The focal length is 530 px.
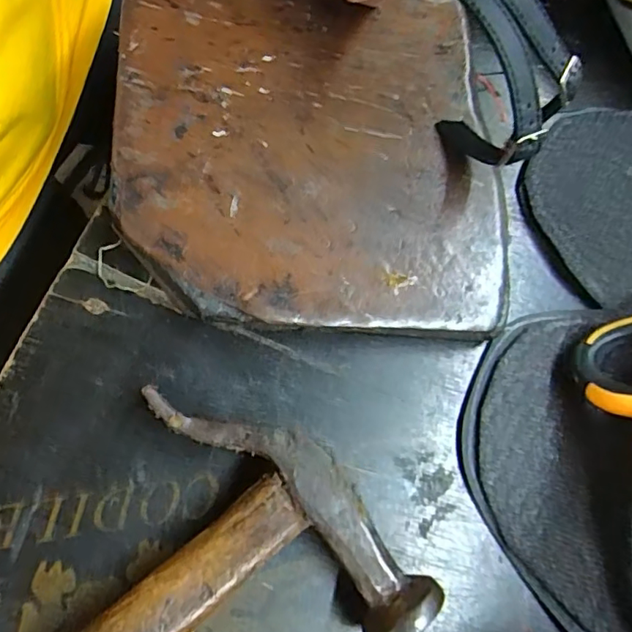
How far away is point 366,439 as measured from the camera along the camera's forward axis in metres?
0.22

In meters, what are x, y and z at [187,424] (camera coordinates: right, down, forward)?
(-0.046, 0.037, 0.188)

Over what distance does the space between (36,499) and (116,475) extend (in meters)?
0.03

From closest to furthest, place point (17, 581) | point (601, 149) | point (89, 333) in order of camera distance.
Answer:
point (17, 581) → point (89, 333) → point (601, 149)

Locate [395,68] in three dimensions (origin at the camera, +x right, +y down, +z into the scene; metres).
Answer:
(0.038, -0.121, 0.251)

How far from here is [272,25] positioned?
246 mm

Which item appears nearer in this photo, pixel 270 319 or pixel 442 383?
pixel 270 319

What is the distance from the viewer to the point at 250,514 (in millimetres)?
182

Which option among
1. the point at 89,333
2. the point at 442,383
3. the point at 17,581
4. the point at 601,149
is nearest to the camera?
the point at 17,581

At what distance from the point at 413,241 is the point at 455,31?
12.3 cm

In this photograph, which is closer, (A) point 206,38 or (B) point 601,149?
(A) point 206,38

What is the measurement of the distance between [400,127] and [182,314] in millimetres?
130

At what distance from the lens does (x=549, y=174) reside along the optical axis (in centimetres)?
26.4

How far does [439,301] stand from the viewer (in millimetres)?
221

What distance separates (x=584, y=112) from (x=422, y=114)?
9.9 centimetres

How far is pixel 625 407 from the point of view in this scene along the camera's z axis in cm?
21.2

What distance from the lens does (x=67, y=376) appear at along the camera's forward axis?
0.656 feet

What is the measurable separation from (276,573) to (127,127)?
0.18 metres

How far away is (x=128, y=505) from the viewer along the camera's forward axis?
0.637ft

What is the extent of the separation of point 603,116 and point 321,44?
0.15m

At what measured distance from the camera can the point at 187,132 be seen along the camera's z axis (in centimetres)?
21.9

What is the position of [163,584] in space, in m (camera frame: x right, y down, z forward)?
(-0.048, 0.082, 0.171)

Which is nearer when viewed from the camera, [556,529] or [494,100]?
[556,529]
